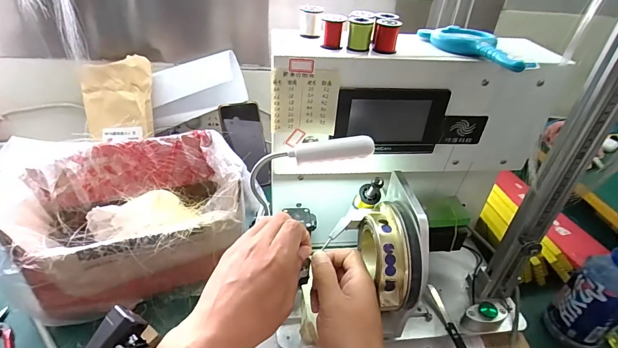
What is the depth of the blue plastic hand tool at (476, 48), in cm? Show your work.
Edges: (418, 29), (536, 64)
Physical span across the view ≈ 14.1 cm
Span in the image = √((536 - 418)² + (64 - 29)²) = 123 px
Focal length ≈ 350 px
Distance = focal length · physical span / span in the image = 350 · 14.1 / 123 = 40.1 cm
